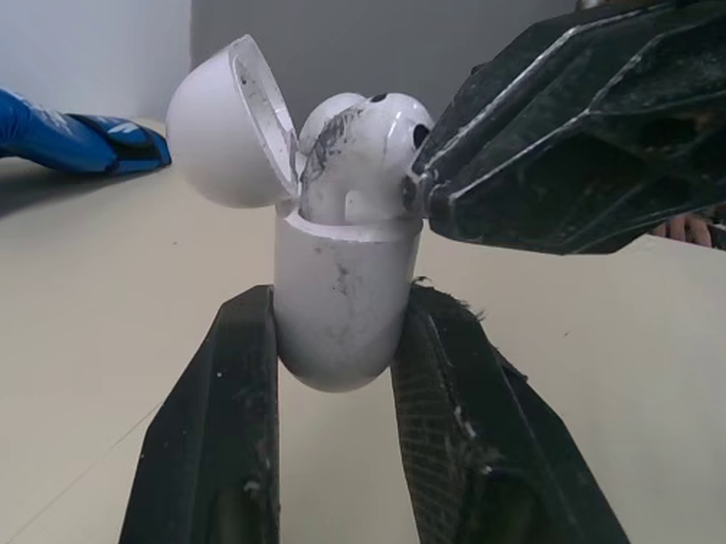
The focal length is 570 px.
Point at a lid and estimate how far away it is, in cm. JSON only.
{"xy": [231, 124], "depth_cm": 7.0}
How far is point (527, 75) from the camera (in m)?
0.069
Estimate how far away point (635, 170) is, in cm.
6.7
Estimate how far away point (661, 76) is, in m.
0.065
